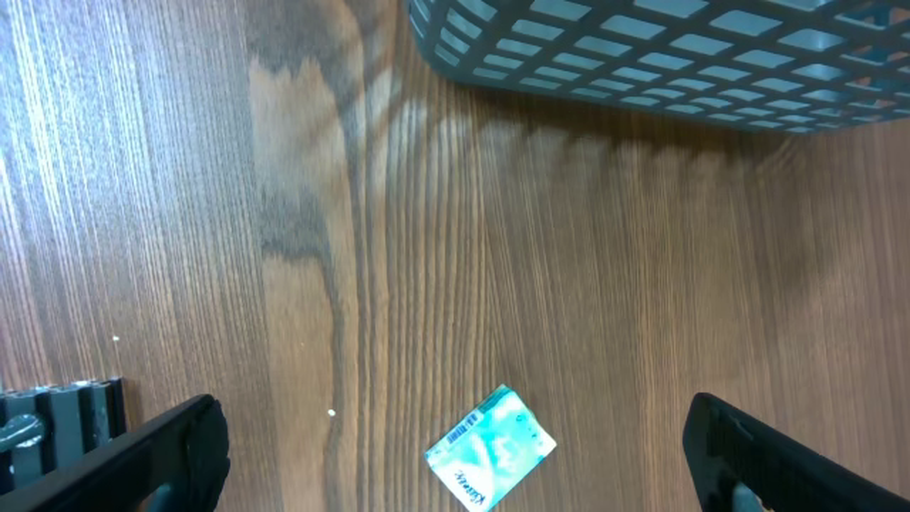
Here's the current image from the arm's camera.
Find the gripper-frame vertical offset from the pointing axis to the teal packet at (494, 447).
Down 17.6 cm.

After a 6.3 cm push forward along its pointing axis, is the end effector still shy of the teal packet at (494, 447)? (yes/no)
Yes.

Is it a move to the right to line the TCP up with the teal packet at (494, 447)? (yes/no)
Yes.

